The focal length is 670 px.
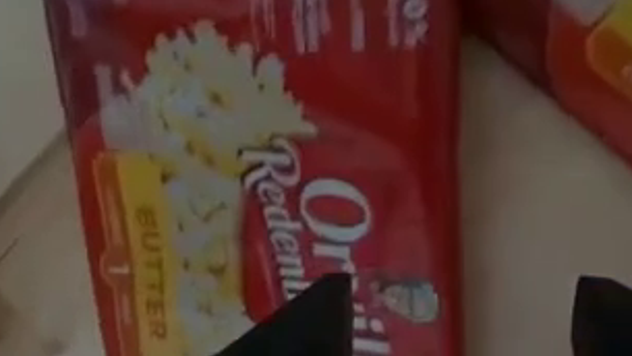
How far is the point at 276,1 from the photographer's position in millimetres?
138

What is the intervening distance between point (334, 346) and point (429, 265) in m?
0.057

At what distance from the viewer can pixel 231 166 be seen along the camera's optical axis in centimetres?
15.4

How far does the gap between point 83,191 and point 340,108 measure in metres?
0.078

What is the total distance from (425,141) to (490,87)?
23 millimetres

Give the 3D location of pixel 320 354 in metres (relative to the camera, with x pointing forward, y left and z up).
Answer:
(0.079, -0.001, -0.021)

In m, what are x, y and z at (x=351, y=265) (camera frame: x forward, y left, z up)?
(0.147, -0.008, -0.019)

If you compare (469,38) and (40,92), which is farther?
(40,92)

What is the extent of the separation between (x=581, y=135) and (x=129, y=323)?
123 millimetres

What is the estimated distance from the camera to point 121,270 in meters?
0.179

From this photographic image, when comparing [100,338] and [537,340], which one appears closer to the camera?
[537,340]

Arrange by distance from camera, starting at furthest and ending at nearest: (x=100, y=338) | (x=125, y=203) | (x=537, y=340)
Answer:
(x=100, y=338) > (x=125, y=203) > (x=537, y=340)

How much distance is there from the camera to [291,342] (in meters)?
0.078

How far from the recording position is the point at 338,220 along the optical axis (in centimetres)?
14.5

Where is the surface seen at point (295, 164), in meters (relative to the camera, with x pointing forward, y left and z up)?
(0.146, 0.004, 0.003)

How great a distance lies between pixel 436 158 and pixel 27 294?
0.136 m

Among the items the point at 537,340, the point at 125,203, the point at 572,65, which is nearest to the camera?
the point at 572,65

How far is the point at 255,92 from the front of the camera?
0.146 meters

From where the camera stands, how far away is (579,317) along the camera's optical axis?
0.096m

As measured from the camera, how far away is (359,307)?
149 mm

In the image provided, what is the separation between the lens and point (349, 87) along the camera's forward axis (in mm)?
136

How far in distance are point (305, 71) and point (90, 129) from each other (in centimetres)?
6.3
